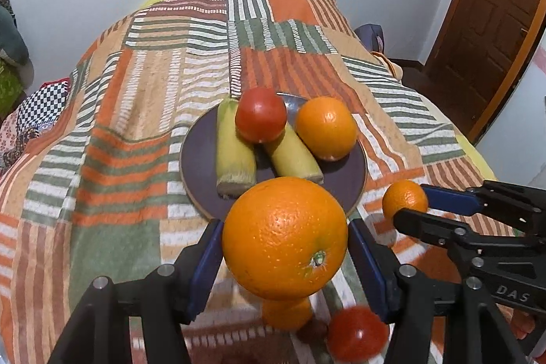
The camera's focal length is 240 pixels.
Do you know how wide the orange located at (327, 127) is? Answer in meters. around 0.057 meters
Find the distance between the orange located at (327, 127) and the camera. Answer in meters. around 0.223 meters
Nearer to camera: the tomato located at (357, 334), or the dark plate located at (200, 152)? the tomato
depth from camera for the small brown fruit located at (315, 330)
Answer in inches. around 5.4 inches
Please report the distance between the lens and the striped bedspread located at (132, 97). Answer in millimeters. around 267 millimeters
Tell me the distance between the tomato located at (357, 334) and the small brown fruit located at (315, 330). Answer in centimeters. around 3.1 centimeters
